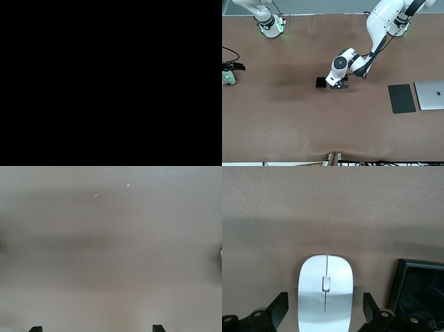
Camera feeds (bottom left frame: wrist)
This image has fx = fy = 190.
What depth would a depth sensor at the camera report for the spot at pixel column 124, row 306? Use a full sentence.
The camera is separated from the spot at pixel column 124, row 306 by 580 millimetres.

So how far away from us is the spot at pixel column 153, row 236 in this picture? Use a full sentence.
Looking through the camera, the spot at pixel column 153, row 236 is about 489 millimetres away.

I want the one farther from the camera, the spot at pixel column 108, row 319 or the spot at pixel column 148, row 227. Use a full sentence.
Looking at the spot at pixel column 108, row 319 and the spot at pixel column 148, row 227, the one further back is the spot at pixel column 108, row 319.

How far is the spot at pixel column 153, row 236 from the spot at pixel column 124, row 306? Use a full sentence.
Measured point to point, the spot at pixel column 153, row 236 and the spot at pixel column 124, row 306 are 243 millimetres apart.

